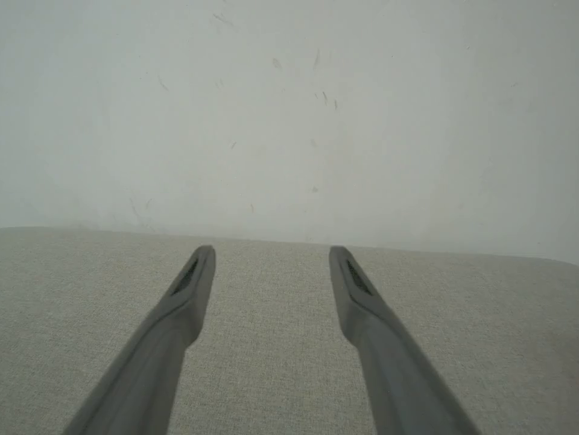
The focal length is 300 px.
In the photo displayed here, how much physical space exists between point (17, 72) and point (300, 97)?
21.26 inches

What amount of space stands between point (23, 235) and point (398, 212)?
0.68 metres

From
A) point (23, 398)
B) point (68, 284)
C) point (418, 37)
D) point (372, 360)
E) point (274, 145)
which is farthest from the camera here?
point (274, 145)

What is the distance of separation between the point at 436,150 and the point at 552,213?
253mm

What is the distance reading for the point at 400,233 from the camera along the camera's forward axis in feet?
1.96

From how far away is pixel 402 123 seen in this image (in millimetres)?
498

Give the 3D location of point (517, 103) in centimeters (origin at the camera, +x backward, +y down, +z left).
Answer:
(-46.6, -17.7, -35.4)

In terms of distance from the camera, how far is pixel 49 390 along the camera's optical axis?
226 mm

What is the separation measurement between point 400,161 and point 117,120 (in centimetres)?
52.8

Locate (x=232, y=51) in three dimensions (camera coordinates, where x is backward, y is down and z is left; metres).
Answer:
(-0.470, -0.267, 0.092)

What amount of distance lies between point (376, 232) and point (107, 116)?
0.57m

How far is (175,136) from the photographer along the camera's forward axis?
548 mm

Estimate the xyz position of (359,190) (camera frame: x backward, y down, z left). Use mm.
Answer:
(-562, -51, -130)

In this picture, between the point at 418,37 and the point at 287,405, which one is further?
the point at 418,37

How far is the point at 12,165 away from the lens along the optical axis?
0.61 meters

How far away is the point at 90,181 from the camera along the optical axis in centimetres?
61.3

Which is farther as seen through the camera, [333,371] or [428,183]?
[428,183]

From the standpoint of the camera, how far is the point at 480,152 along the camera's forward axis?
0.51 meters

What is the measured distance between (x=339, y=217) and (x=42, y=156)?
638mm

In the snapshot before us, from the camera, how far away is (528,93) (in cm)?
45.8

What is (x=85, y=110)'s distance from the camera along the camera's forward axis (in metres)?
0.54

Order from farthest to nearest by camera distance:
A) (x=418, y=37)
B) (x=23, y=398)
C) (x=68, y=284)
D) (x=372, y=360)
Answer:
(x=418, y=37)
(x=68, y=284)
(x=23, y=398)
(x=372, y=360)

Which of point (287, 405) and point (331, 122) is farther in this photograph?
point (331, 122)
